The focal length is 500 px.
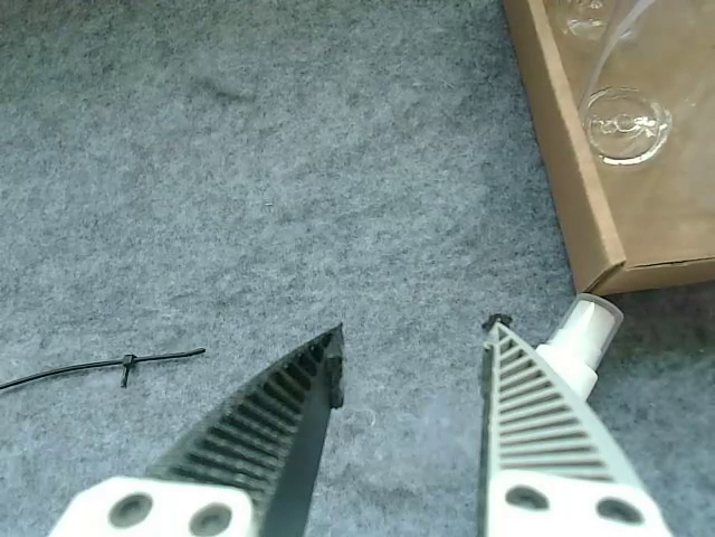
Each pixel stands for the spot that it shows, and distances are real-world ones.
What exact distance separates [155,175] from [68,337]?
0.085 meters

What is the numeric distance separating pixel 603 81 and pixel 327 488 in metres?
0.202

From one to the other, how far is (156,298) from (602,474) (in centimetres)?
19.5

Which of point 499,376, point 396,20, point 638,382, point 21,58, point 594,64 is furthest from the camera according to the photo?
point 21,58

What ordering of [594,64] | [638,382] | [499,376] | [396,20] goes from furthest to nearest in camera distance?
1. [396,20]
2. [594,64]
3. [638,382]
4. [499,376]

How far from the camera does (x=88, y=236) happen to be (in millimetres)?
242

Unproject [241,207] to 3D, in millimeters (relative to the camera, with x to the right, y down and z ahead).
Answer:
(-53, -28, 231)

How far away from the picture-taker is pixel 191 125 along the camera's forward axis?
0.817 feet

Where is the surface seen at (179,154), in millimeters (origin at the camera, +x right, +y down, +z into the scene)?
(-86, -55, 246)

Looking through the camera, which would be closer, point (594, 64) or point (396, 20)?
point (594, 64)

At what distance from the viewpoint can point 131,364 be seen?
21.7 cm

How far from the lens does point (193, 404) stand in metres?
0.209

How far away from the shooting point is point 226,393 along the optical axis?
209mm

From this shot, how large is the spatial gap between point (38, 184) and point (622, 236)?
10.74 inches

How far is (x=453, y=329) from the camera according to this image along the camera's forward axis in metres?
0.199

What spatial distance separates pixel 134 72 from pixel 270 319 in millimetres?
157

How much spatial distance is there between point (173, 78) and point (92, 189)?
0.228 feet

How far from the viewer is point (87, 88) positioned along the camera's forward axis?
0.879ft

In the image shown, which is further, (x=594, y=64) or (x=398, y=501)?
(x=594, y=64)

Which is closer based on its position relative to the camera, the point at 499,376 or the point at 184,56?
the point at 499,376

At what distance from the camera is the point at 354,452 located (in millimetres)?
192

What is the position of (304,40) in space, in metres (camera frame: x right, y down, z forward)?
(-0.026, -0.113, 0.252)

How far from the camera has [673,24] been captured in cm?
21.8
